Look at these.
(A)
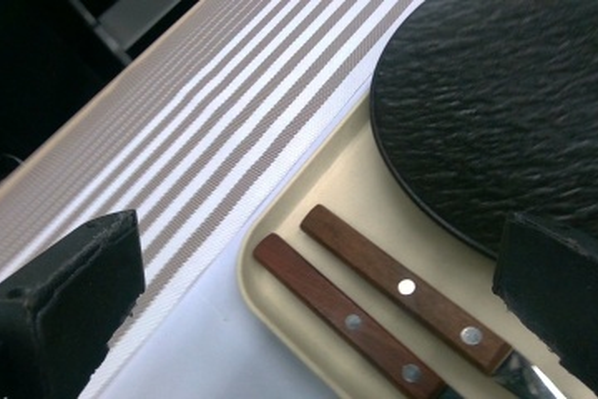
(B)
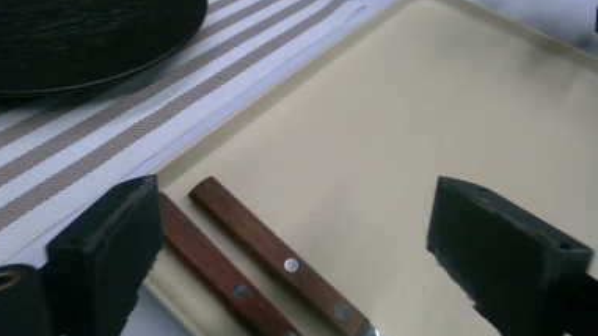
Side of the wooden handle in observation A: right.
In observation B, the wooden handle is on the left.
